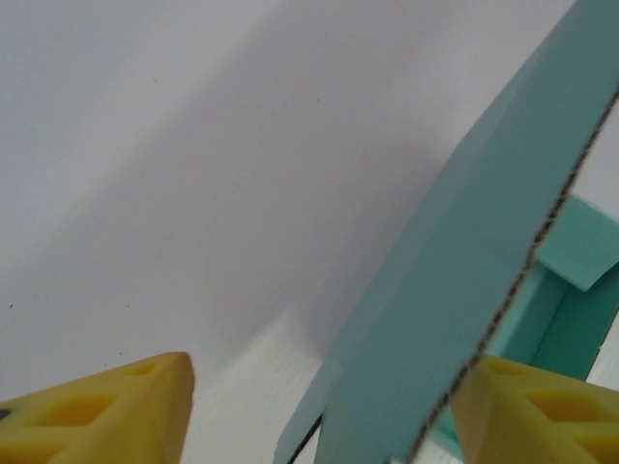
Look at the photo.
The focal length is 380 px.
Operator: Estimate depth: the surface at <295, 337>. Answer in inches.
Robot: 8.7 in.
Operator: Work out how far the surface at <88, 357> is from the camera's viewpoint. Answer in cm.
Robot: 21.1 cm or so.
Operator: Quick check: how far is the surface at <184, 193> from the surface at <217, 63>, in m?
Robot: My estimate is 0.096 m.
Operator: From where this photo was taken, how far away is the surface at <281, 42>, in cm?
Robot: Approximately 26.7 cm.
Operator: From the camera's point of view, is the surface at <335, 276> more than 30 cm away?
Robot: no
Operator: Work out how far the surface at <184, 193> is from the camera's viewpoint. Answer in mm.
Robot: About 237 mm from the camera.
